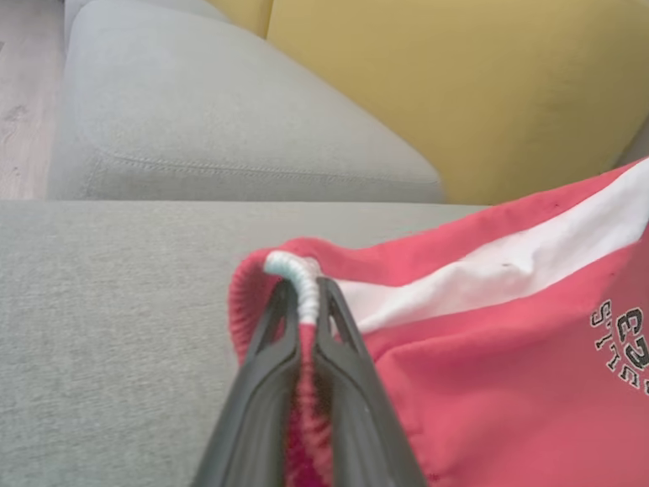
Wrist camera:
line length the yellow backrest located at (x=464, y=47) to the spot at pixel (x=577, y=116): 22.7 cm
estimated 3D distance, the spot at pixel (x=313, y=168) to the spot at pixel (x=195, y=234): 29.8 cm
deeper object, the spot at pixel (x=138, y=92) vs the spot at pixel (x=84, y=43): the spot at pixel (x=84, y=43)
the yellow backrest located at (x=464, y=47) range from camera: 74.5 cm
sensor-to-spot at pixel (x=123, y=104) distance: 50.8 cm
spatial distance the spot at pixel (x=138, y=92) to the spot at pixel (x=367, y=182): 33.6 cm
